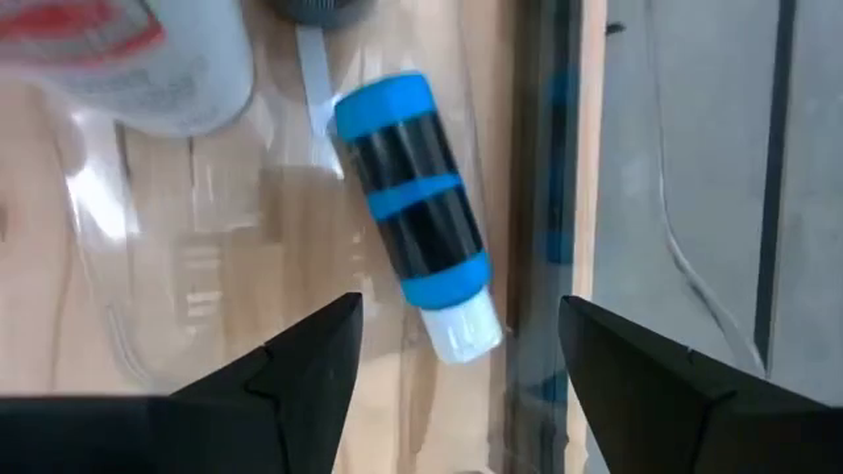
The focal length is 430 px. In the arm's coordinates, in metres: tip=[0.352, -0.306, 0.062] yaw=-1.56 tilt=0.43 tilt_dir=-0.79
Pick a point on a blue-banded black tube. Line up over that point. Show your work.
Blue-banded black tube: pixel (415, 215)
Where the gripper would land: (418, 287)
Gap right in the image ≈ -0.003 m
Gap up in the image ≈ 0.024 m
Image right, in the arm's axes = (cos(yaw), sin(yaw)) = (cos(-1.56), sin(-1.56)) = (0.011, -1.000)
Image up, in the arm's axes = (-sin(yaw), cos(yaw)) = (1.000, 0.011)
Move = gap right × image right + gap up × image up = -0.003 × (0.011, -1.000) + 0.024 × (1.000, 0.011) = (0.024, 0.003) m
New position = tip + move = (0.352, -0.306) + (0.024, 0.003) = (0.376, -0.303) m
Length of the move = √(0.024² + 0.003²) = 0.024 m
Already lined up (within 0.02 m)? 0.024 ≥ 0.02, so no
